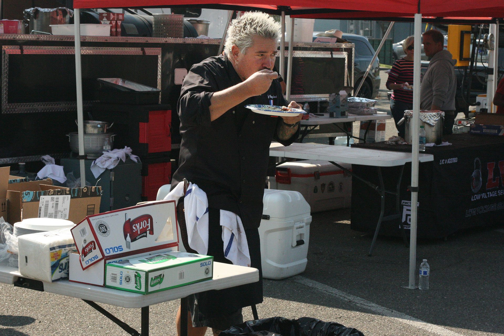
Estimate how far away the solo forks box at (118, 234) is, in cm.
419.6
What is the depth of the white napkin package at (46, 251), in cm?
421.5
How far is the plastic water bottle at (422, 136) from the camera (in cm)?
1112.9
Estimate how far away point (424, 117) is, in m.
11.14
